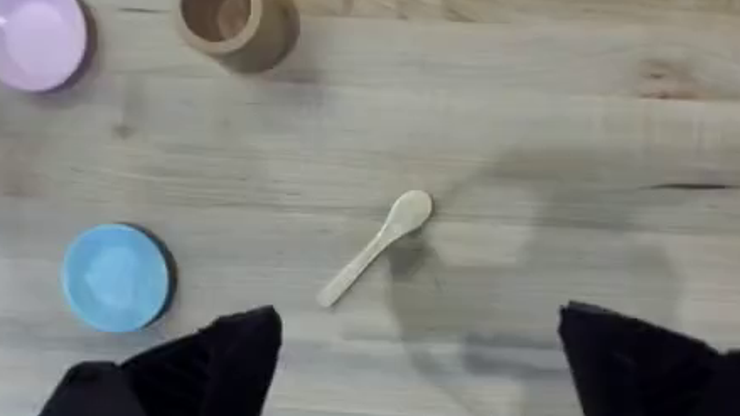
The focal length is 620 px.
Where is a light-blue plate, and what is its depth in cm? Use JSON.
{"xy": [113, 273], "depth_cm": 45.0}
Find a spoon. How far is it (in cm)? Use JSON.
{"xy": [410, 214], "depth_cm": 43.5}
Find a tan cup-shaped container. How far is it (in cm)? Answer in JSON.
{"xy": [257, 26], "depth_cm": 37.4}
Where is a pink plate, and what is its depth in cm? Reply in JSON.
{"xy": [31, 22], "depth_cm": 43.3}
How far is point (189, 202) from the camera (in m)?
0.446
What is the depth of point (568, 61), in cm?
42.1
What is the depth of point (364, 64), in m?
0.428
